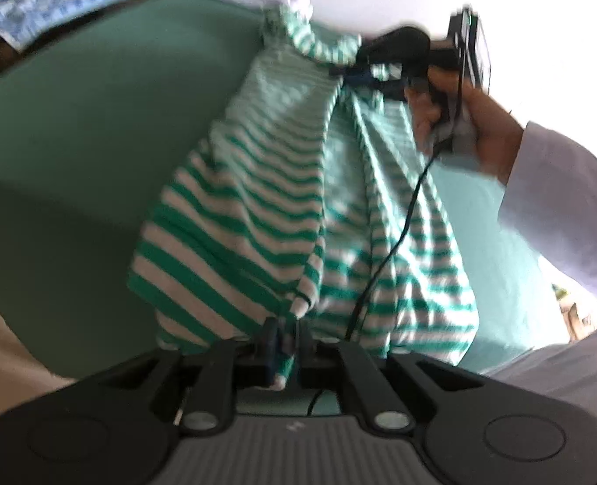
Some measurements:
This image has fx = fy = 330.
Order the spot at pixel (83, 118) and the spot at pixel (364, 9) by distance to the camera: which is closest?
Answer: That would be the spot at pixel (83, 118).
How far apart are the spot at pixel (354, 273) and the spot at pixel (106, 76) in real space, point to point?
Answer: It's about 0.300 m.
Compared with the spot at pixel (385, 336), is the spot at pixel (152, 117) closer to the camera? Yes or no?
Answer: No
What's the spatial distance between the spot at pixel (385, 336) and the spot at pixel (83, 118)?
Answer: About 0.285 m.
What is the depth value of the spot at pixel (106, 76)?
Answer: I'd say 0.255 m.
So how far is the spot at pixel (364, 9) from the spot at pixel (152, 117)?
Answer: It's about 0.735 m.
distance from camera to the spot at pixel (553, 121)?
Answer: 0.825 m or so.
